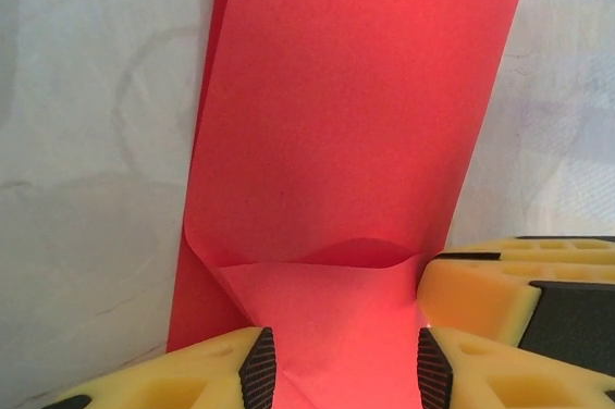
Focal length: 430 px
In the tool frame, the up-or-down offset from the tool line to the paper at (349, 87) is 49 millimetres up.
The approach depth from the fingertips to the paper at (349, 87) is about 33 millimetres.
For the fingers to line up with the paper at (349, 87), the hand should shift 1 millimetre to the right.
